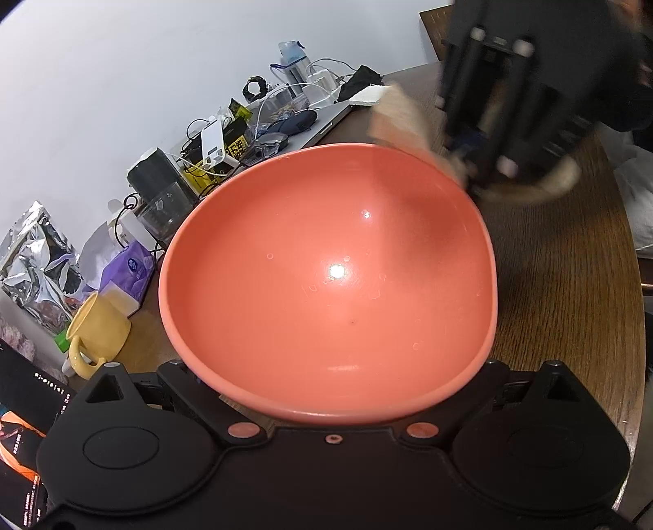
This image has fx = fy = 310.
**Question:** Please compare the surface at x=379, y=269 and the surface at x=165, y=279 and say which is nearer to the camera.
**Answer:** The surface at x=165, y=279, I think.

**Question:** Estimate how far from the lens the surface at x=407, y=405 is. Answer in centimeters.
**Answer:** I'd say 6.8 cm.

**Question:** Which object, the surface at x=452, y=423 or the surface at x=234, y=245, has more distance to the camera?
**Answer:** The surface at x=234, y=245 is further.

**Question:** What's the length of the vector from the surface at x=379, y=269 to the surface at x=234, y=245, in centimeters?
**Answer:** 7.1 cm

**Question:** Looking at this photo, would you say the surface at x=384, y=195 is nearer to the camera than the surface at x=112, y=235? Return a boolean.
**Answer:** True

**Question:** The surface at x=452, y=423 and the surface at x=384, y=195: distance, in centimeters?
**Answer:** Somewhere around 11.4 cm.

